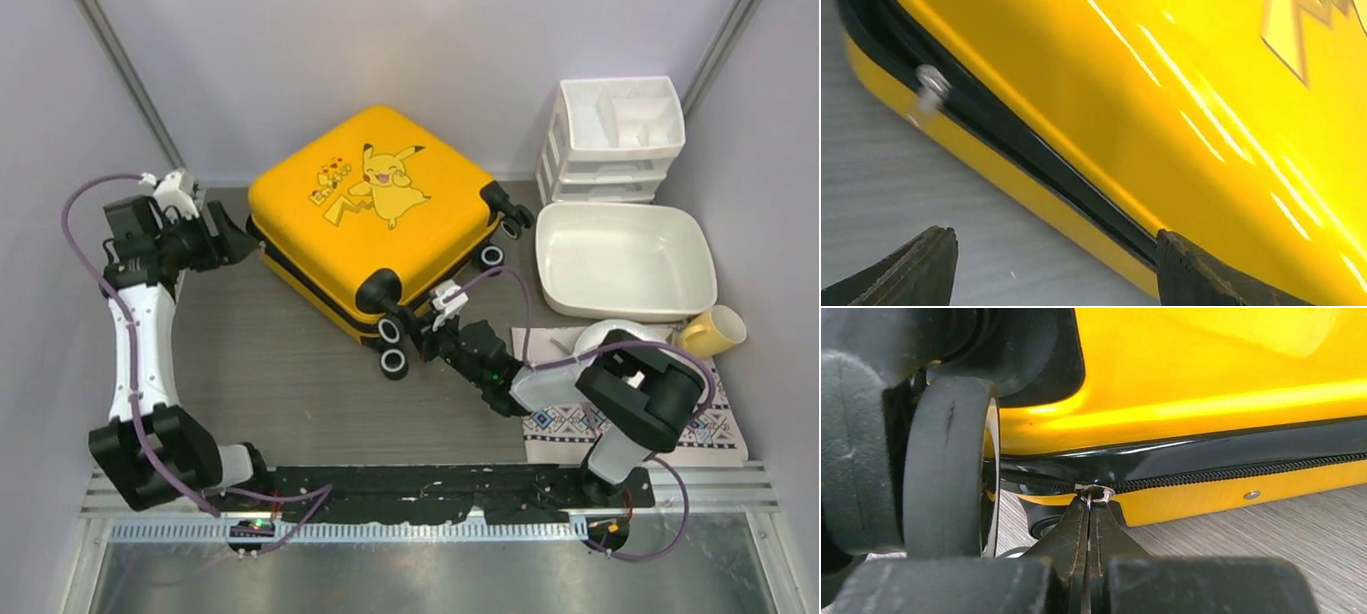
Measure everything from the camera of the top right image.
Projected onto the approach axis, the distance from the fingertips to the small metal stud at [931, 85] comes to 0.124 metres.
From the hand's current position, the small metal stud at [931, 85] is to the left.
